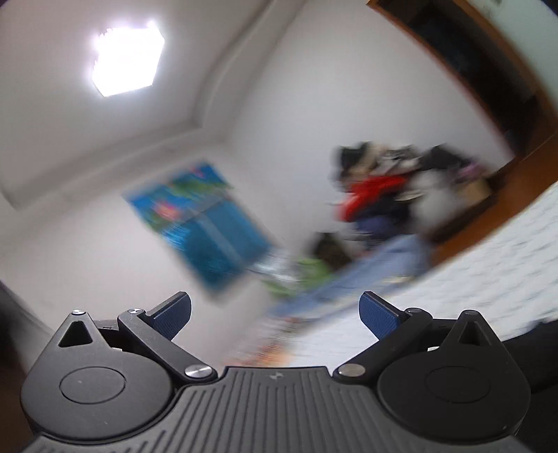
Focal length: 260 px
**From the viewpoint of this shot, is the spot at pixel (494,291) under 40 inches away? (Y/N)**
Y.

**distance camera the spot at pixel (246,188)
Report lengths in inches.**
Somewhere near 134.7 inches.

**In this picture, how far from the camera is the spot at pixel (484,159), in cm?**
I'd say 172.5 centimetres.

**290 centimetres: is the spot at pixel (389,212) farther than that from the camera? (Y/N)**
N.

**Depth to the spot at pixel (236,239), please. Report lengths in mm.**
3056 millimetres or so.

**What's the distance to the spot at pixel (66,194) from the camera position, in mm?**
About 2098 millimetres from the camera.

